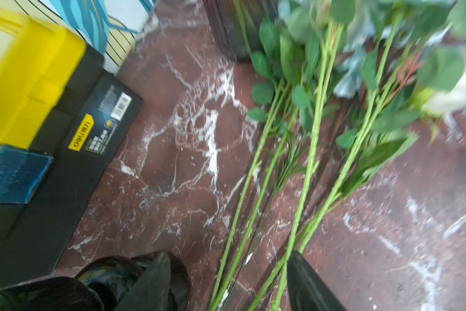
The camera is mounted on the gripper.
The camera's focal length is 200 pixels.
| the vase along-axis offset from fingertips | 23.7 cm. |
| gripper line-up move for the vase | 0.3 cm to the right, then 11.3 cm up. |
